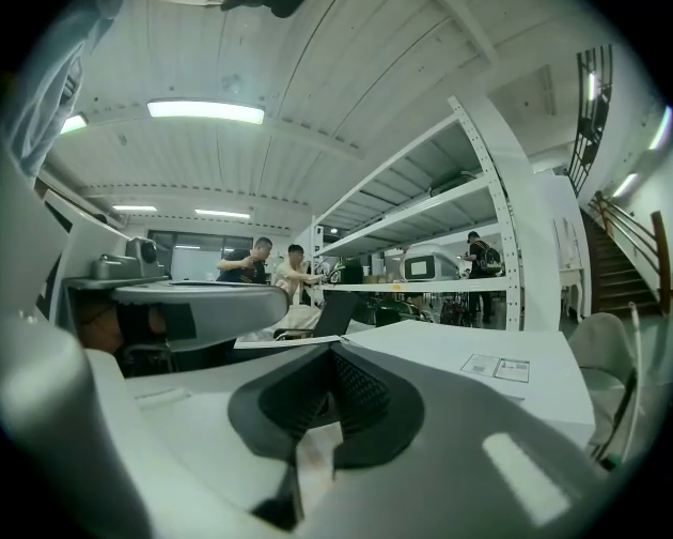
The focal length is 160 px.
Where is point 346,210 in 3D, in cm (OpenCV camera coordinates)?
(11.3, -66.1, 172.2)

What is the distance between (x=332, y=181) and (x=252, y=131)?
5.152 ft

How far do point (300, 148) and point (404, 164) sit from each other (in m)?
1.657

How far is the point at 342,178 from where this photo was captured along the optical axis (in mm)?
2606

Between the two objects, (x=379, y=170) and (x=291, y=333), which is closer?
(x=379, y=170)

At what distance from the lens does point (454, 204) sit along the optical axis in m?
0.728

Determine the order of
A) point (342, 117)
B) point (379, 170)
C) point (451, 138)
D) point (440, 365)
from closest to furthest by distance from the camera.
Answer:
point (440, 365)
point (451, 138)
point (379, 170)
point (342, 117)

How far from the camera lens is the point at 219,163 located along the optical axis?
1918 mm

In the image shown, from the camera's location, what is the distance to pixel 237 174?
2.290 metres

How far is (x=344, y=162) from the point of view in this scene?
2.202m

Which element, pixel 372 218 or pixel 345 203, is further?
pixel 372 218

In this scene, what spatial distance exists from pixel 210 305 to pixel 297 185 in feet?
10.713

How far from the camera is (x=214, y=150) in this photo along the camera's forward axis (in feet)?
5.380

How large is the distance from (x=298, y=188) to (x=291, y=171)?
53.0cm

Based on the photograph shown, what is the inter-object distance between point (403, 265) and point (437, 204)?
49.3 cm

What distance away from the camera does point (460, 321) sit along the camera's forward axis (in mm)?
1452

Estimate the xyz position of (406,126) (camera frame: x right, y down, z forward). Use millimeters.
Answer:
(785, -1590, 1348)

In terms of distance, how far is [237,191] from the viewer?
2798mm

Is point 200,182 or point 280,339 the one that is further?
point 200,182

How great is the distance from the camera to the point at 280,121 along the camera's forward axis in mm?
1385

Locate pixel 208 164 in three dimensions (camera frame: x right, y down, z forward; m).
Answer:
(-2.050, -1.673, 1.880)

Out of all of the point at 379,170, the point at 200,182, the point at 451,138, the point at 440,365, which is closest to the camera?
the point at 440,365

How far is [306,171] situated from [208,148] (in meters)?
1.556
